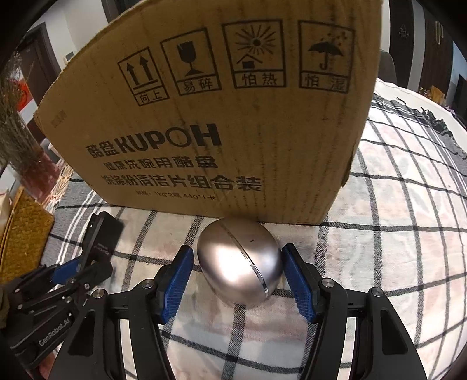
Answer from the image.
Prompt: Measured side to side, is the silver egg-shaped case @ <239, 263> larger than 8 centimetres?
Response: Nope.

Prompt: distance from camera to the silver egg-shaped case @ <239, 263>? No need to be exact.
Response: ~10 centimetres.

